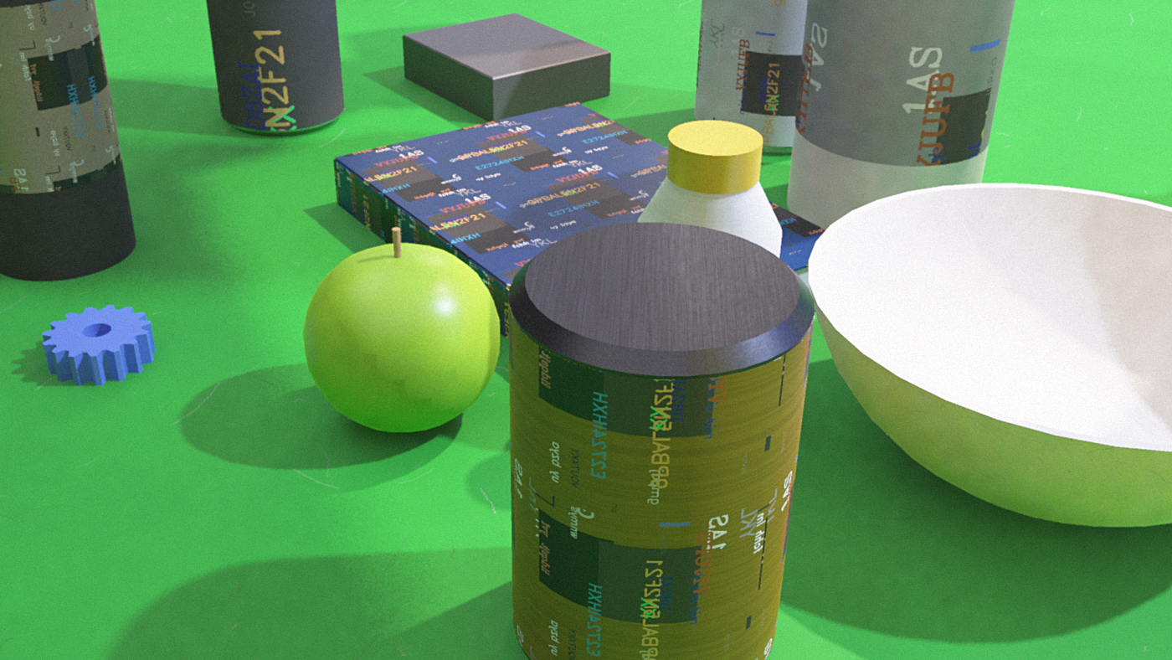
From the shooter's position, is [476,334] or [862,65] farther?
[862,65]

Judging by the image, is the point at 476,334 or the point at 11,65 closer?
the point at 476,334

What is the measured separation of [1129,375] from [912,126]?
143 millimetres

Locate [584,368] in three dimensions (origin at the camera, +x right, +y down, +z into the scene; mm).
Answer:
(0, 9, 284)

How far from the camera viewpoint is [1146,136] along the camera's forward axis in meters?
0.702

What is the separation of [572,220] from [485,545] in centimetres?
18.7

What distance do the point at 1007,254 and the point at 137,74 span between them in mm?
520

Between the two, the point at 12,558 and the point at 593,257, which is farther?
the point at 12,558

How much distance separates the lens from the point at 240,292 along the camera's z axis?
53.0 centimetres

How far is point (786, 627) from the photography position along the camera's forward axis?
36.4 centimetres

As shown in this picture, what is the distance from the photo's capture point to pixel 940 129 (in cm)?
54.8

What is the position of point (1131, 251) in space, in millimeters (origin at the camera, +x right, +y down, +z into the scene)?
(203, -29, 478)

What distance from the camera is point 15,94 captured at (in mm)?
495

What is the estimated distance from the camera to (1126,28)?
0.879 meters

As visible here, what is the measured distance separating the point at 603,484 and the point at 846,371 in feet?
0.422

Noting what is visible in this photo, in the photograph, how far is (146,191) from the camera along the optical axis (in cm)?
61.6

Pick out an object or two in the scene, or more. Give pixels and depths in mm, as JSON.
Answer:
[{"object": "box", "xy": [506, 66], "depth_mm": 703}, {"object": "bowl", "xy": [1012, 342], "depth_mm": 483}]

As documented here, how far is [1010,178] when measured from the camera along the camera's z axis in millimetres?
648
